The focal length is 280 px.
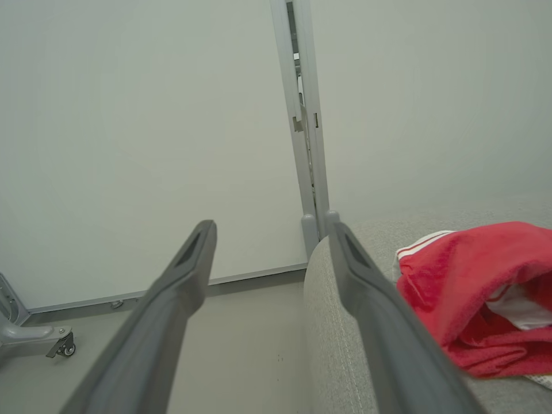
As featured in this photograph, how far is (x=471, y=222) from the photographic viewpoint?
39.5 centimetres

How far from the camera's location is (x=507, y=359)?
20.4 cm

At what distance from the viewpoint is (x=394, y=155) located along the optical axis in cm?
74.4

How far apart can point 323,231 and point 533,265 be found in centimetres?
62.5

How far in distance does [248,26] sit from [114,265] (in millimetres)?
751

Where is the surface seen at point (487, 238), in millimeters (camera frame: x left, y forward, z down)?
(-171, 234, 26)

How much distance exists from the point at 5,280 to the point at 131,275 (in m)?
0.406

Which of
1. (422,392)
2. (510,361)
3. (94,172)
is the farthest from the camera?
(94,172)

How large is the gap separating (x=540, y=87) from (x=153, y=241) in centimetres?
109.0

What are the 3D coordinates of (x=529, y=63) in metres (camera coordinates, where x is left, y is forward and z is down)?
(-0.608, 0.674, -0.344)

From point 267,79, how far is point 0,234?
876mm

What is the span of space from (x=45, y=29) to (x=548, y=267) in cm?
90.2

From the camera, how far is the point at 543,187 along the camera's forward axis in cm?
79.9

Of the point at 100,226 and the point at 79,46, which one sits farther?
the point at 100,226

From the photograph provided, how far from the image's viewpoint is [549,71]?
684 millimetres

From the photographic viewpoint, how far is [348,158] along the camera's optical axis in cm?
74.1

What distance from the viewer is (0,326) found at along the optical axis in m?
0.729

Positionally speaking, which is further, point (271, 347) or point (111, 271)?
point (111, 271)

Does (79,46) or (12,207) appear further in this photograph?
(12,207)

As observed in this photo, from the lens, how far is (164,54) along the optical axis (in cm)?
62.1

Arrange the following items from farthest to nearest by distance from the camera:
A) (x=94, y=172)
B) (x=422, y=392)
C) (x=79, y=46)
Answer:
(x=94, y=172) > (x=79, y=46) > (x=422, y=392)

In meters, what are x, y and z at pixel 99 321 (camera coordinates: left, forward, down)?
(0.578, 0.884, 0.374)

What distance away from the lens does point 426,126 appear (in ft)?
2.358
